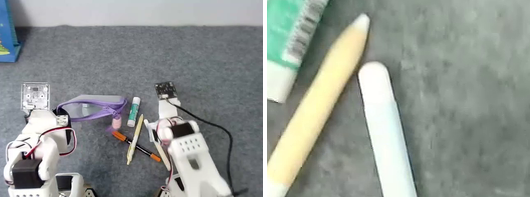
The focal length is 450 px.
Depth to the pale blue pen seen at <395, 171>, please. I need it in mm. roughly 160 millimetres
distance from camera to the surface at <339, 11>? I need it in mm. roughly 174 millimetres
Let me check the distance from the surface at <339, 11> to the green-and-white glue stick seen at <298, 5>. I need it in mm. roughly 19 millimetres
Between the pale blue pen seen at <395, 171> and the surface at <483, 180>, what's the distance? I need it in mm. roughly 33 millimetres
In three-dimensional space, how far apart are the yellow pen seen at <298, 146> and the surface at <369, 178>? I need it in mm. roughly 29 millimetres
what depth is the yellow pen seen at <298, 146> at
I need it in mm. roughly 159 millimetres
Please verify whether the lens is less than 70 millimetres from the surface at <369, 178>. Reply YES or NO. NO
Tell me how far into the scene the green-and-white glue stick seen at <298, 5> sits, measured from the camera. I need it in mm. roughly 158 millimetres
